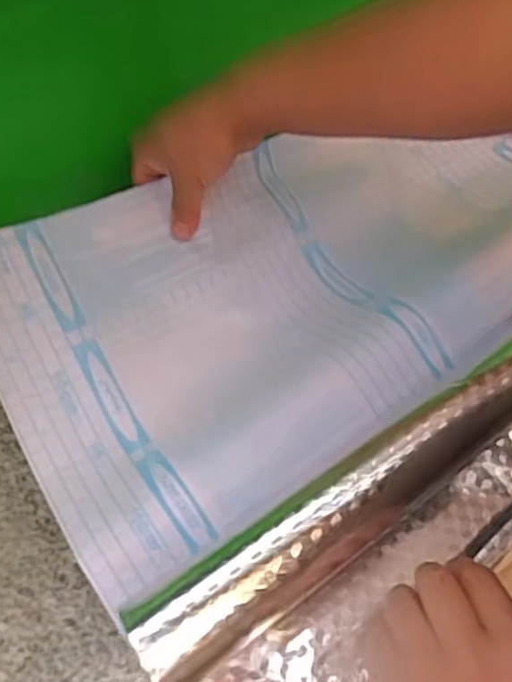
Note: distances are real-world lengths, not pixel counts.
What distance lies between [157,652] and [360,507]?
12.5cm

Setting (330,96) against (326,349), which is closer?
(330,96)

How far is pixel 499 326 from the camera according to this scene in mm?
468

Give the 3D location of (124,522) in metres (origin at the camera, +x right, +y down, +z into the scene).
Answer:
(-0.075, 0.103, 0.397)

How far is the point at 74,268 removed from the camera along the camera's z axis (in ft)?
1.53

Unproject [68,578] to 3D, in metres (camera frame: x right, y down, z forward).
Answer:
(-0.116, 0.146, 0.433)

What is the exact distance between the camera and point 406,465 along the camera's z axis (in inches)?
15.03

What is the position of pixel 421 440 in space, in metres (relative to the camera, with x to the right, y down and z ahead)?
(0.095, 0.056, 0.388)

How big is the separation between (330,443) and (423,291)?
5.22 inches

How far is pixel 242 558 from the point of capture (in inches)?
13.81

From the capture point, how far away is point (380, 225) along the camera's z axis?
55.3 cm

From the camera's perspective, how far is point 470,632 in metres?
0.33

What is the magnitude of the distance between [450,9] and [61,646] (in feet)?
1.35

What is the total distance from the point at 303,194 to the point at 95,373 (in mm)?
234

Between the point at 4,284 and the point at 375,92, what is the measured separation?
0.26 m

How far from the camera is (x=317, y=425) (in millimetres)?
436

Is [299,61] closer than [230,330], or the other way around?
[299,61]

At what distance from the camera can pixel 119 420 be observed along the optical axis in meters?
0.44

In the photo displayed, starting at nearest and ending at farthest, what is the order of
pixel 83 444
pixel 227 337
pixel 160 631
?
pixel 160 631 < pixel 83 444 < pixel 227 337

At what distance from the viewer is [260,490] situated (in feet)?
1.35

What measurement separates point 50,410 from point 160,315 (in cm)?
10.0

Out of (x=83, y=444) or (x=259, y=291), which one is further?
(x=259, y=291)

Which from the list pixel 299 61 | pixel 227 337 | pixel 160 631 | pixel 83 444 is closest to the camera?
pixel 160 631
